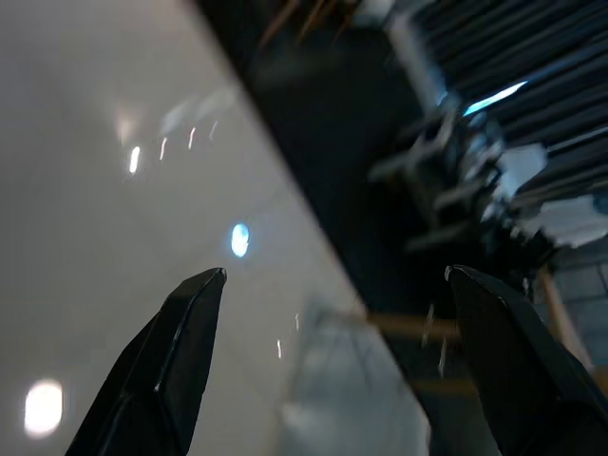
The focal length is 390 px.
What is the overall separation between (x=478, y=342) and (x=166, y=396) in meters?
0.072

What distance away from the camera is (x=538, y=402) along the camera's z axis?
70mm

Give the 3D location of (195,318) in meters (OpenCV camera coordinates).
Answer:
(-0.025, 0.022, 0.086)

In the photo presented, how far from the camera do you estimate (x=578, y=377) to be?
6.8 centimetres

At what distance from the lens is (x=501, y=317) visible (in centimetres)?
8.3

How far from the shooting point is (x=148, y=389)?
0.065 meters

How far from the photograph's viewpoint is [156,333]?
0.077m

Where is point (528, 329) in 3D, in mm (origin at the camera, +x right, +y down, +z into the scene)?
(45, 21, 76)

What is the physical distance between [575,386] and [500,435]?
2.1 centimetres

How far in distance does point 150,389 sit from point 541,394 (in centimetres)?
7.0

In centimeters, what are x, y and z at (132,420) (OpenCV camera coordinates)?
(-2.9, 3.3, 6.4)

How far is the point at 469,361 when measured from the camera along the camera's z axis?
0.097 m

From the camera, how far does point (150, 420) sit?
0.223ft

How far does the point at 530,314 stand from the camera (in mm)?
81

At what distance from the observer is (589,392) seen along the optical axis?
65 mm
